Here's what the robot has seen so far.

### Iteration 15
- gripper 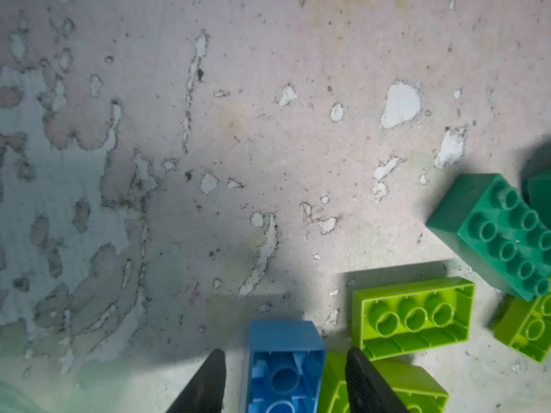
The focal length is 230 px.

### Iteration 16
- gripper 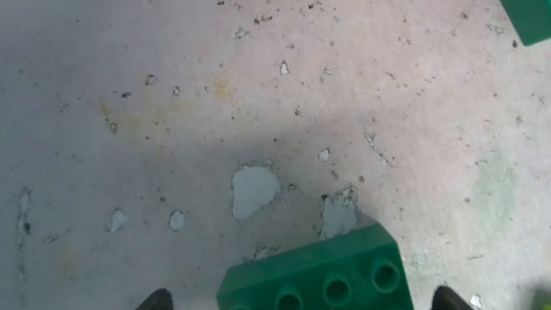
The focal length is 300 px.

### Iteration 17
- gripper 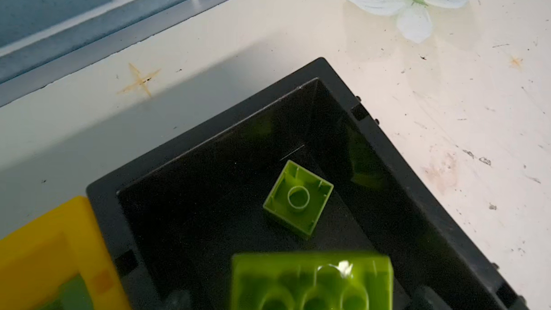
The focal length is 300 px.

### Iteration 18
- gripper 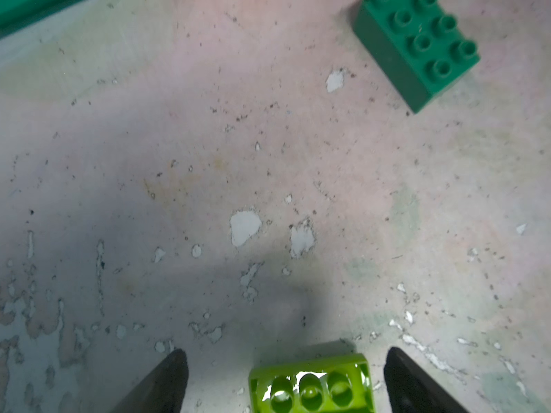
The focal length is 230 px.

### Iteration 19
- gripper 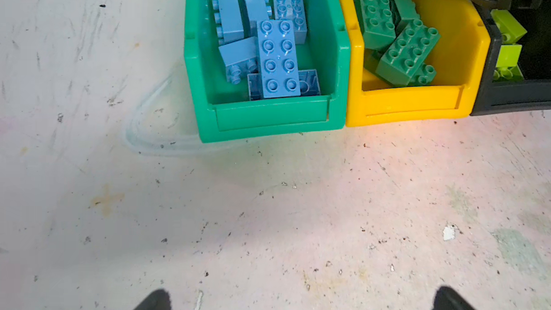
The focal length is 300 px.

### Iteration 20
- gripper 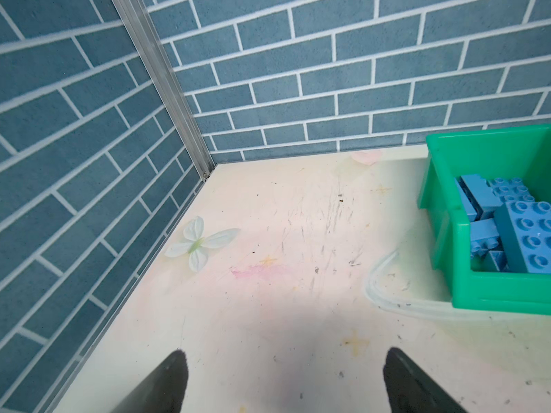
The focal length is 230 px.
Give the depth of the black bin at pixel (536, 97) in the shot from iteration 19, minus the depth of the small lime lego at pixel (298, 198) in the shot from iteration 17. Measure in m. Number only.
0.105
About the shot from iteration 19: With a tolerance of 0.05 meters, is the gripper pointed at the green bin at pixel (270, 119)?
yes
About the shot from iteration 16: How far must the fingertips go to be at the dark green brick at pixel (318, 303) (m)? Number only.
0.009
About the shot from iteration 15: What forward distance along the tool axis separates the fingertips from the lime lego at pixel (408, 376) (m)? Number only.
0.014
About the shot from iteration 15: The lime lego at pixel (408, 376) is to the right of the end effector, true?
yes
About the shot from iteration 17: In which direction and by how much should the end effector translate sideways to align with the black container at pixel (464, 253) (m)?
right: 0.068
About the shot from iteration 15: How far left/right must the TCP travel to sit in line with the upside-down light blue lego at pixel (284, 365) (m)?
right: 0.001
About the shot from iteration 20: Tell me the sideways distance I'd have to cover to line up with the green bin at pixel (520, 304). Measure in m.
right: 0.184
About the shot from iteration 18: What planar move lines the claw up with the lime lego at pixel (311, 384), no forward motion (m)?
right: 0.015, down: 0.036
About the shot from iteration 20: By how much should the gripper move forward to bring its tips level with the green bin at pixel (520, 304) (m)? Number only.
0.070
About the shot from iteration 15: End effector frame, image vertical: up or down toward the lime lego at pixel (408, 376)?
down
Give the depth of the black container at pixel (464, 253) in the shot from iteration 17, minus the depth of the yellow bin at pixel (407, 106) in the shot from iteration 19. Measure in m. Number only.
-0.146
